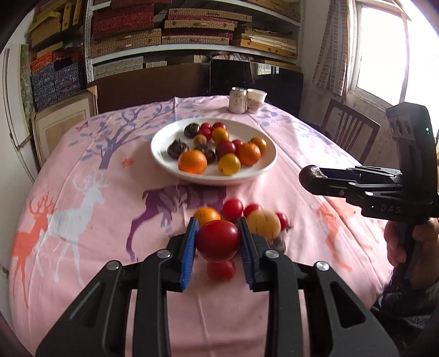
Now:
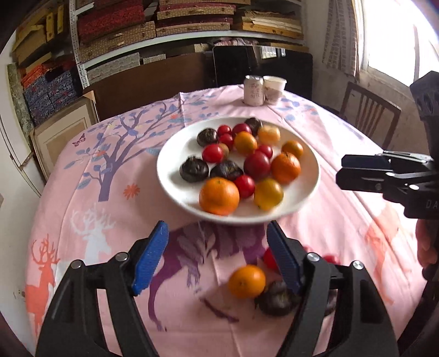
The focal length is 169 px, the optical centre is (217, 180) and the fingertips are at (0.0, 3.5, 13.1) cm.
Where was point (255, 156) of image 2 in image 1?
[225, 143]
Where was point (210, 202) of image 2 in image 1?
[185, 164]
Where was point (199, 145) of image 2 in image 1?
[185, 136]
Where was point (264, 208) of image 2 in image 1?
[226, 173]
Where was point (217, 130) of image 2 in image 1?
[200, 126]
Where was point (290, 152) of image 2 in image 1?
[254, 143]
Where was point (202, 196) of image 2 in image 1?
[180, 161]
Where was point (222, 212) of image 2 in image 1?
[193, 171]
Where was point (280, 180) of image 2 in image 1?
[242, 160]
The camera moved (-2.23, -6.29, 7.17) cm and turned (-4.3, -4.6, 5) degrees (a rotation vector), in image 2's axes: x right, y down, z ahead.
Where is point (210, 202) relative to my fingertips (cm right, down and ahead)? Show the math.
In image 1: (185, 164)
Lens distortion: small
Without the rotation = (185, 164) rotated by (4.3, 4.6, -5) degrees = (197, 154)
Disparity in y = 154 - 202 = -48 px
Pixels from centre = 154 - 180 = -26 px
Depth = (focal length × move down - pixels from centre × move ahead) / disparity = (169 × (-6.29) - (-26) × 7.17) / (-48) = (-1063.01 - (-186.42)) / (-48) = -876.59 / (-48) = 18.3 cm
Right of the camera = (x - centre x) × depth / focal length = (210 - 217) × 18.3 / 169 = -0.8 cm
Down from the camera = (y - centre y) × depth / focal length = (202 - 180) × 18.3 / 169 = 2.4 cm
From the fingertips = (right, down, depth) - fingertips = (-0.8, 2.4, 18.3) - (0.0, 3.5, 13.1) = (-0.8, -1.1, 5.2) cm
Would the fingertips close on that exact spot? no
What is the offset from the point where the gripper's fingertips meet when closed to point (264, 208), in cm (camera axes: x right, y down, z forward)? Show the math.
In image 1: (226, 173)
Lens distortion: small
Without the rotation = (226, 173) rotated by (4.3, 4.6, -5) degrees = (239, 159)
Disparity in y = 159 - 208 = -49 px
Pixels from centre = 159 - 180 = -21 px
Depth = (focal length × move down - pixels from centre × move ahead) / disparity = (169 × (-6.29) - (-21) × 7.17) / (-49) = (-1063.01 - (-150.57)) / (-49) = -912.44 / (-49) = 18.6 cm
Right of the camera ≈ 5.4 cm
Down from the camera ≈ 3.1 cm
From the fingertips = (right, down, depth) - fingertips = (5.4, 3.1, 18.6) - (0.0, 3.5, 13.1) = (5.4, -0.4, 5.5) cm
Would the fingertips close on that exact spot? no
